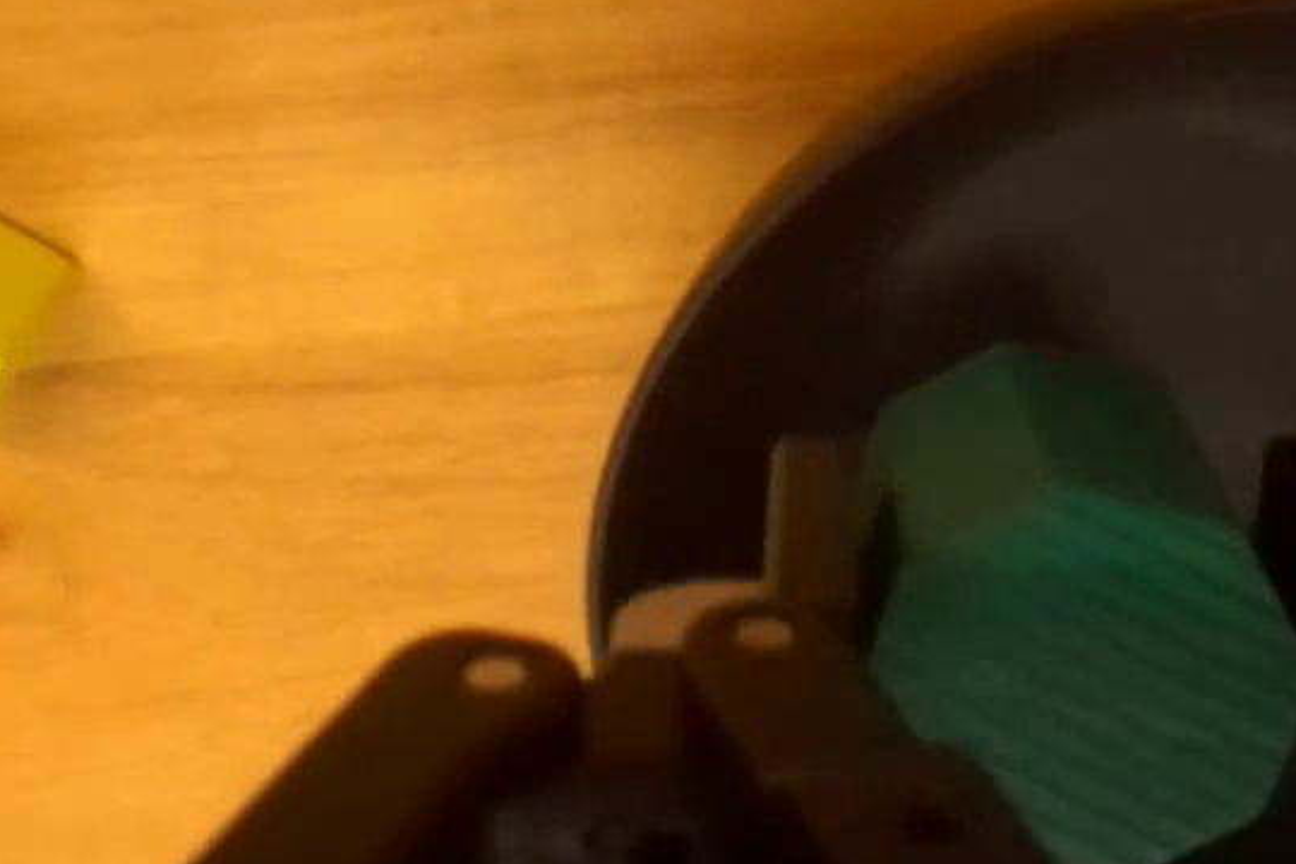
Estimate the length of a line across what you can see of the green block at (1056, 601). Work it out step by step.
Real size ≈ 4.9 cm
Edge pixels: (934, 377), (1193, 851)
Size in the image = √((1193 − 934)² + (851 − 377)²) = 540 px
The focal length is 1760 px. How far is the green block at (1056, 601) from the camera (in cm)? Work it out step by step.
Distance = focal length × real size / size in the image = 1760 × 4.9 / 540 = 16.0 cm
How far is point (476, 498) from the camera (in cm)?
30.7
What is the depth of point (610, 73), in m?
0.269
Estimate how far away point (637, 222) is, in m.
0.281
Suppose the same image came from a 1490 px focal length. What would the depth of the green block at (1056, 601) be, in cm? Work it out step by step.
Distance = focal length × real size / size in the image = 1490 × 4.9 / 540 = 13.5 cm
